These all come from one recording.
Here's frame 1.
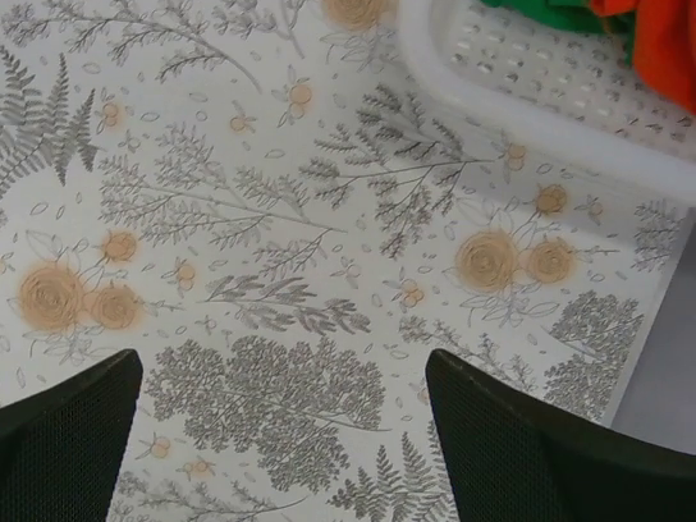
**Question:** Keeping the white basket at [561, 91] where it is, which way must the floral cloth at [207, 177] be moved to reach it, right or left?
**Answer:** Right.

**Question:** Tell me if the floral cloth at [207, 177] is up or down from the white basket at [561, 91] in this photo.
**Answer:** Down.

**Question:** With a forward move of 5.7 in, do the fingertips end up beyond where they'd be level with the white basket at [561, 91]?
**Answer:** No.

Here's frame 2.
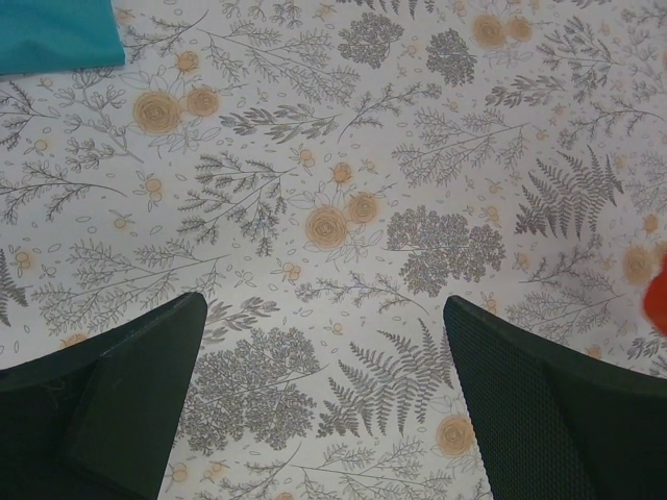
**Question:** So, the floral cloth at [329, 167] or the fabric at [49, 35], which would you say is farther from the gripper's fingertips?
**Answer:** The fabric.

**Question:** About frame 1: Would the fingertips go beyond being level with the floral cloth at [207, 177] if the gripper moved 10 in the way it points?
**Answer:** Yes.

